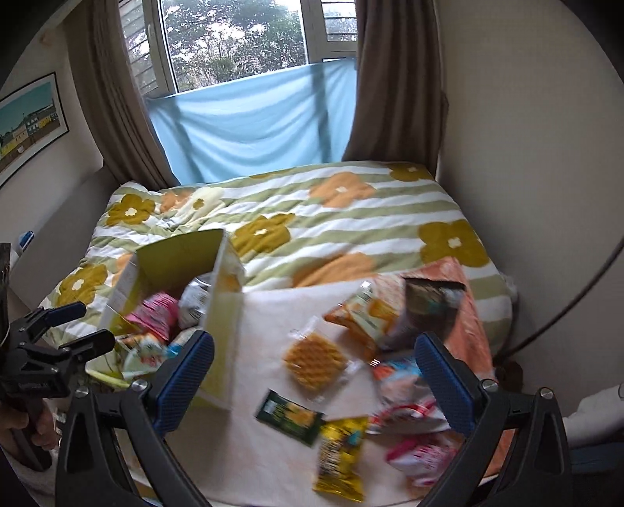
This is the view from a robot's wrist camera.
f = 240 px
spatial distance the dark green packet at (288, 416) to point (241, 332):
180 mm
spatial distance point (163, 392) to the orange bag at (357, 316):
318 mm
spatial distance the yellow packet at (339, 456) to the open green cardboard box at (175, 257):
480 mm
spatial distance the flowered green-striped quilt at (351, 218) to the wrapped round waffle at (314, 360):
656 mm
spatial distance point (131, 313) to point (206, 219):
726 mm
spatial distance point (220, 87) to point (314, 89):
560 mm
